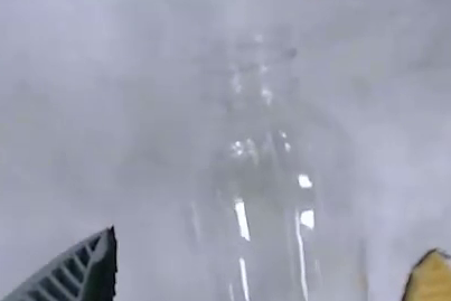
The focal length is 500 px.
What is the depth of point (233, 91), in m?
0.13
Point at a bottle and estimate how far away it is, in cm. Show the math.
Position in the image: (273, 216)
Opposite edges: (197, 246), (356, 226)
Size in the image = sqrt((356 - 197)^2 + (246 - 226)^2) = 160 px
Real size: about 4.4 cm
Distance from the camera = focal length * real size / size in the image = 500 * 4.4 / 160 = 13.8 cm
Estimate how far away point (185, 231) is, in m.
0.14
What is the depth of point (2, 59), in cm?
12.8
